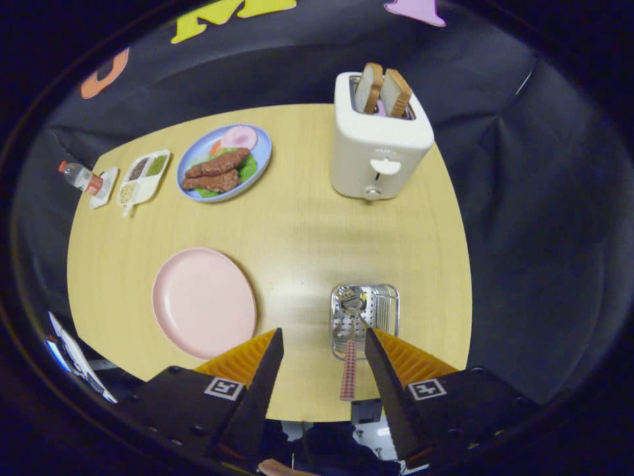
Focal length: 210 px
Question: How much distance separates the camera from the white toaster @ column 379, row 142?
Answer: 210 millimeters

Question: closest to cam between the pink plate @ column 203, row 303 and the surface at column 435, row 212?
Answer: the pink plate @ column 203, row 303

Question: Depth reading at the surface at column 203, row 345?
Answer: 274 millimeters

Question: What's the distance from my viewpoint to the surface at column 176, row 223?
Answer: 344 millimeters

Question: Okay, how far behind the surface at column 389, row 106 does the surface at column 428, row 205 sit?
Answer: 133 millimeters

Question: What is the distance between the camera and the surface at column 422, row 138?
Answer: 204 millimeters

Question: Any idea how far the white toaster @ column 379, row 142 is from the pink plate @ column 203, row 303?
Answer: 366 millimeters

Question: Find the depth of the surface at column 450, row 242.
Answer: 338 millimeters

